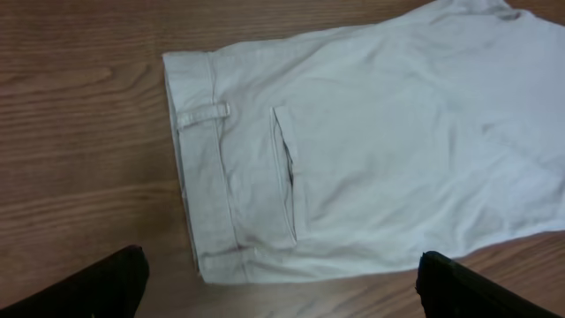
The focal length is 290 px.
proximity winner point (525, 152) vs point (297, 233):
Point (297, 233).
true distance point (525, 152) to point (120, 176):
50.6 cm.
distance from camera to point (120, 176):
29.3 cm.
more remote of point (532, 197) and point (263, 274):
Point (532, 197).
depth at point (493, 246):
37.5 cm.
